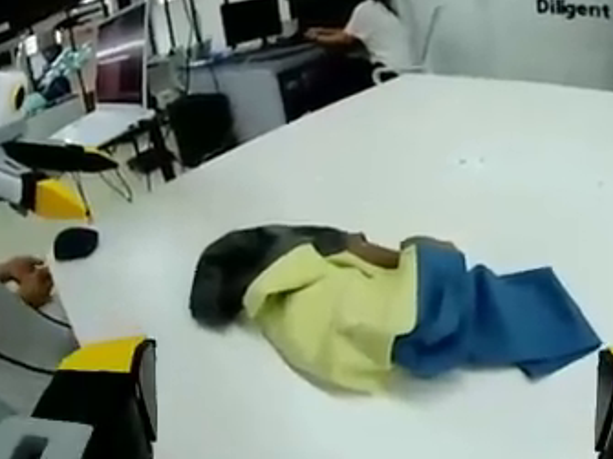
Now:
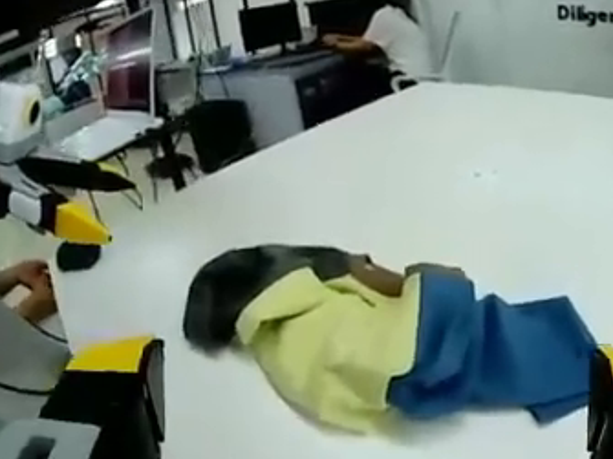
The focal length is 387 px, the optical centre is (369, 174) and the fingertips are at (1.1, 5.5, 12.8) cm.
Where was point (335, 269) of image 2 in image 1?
[333, 247]
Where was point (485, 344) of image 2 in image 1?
[478, 309]
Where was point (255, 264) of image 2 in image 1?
[257, 243]
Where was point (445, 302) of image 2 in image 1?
[440, 271]
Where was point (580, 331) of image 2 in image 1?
[564, 298]
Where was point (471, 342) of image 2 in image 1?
[465, 307]
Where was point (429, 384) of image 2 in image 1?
[429, 342]
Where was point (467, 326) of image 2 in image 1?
[460, 293]
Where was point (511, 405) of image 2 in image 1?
[504, 362]
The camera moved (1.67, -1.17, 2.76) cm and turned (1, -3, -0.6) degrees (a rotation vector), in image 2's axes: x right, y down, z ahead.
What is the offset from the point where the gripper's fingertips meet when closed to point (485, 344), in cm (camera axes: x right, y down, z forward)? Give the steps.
Match in image 1: (478, 309)
Lens distortion: too large to triangulate
Estimated depth ~ 27.2 cm
Right of the camera ~ 9.1 cm
Down from the camera ~ 13.3 cm
Offset = (right, down, depth) - fingertips = (9.1, 13.3, 27.2) - (1.1, 5.5, 12.8) = (8.0, 7.8, 14.4) cm
Is that point where the fingertips would close? no
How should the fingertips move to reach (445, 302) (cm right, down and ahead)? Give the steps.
Match in image 1: (440, 271)
Lens distortion: too large to triangulate
Estimated depth ~ 27.6 cm
Right of the camera ~ 5.7 cm
Down from the camera ~ 9.7 cm
Offset = (right, down, depth) - fingertips = (5.7, 9.7, 27.6) - (1.1, 5.5, 12.8) = (4.6, 4.2, 14.8) cm
Is that point where the fingertips would close? no
